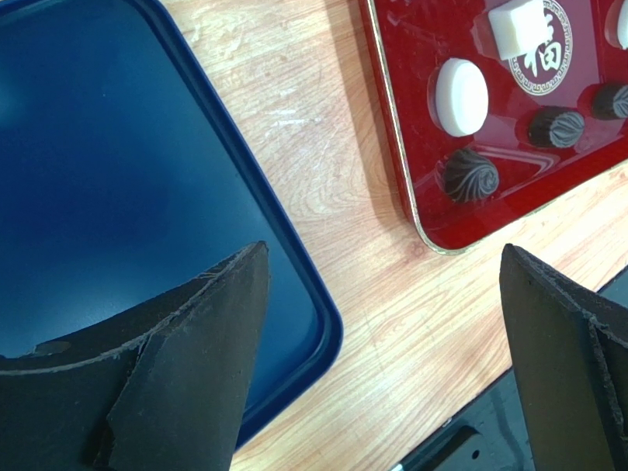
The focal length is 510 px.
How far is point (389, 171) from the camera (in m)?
0.252
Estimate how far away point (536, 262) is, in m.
0.123
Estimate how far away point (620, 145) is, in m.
0.339
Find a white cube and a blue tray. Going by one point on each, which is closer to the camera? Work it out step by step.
White cube: pixel (519, 23), depth ≈ 25.8 cm
Blue tray: pixel (78, 188), depth ≈ 17.7 cm
Depths: 17.7 < 25.8
Closer: blue tray
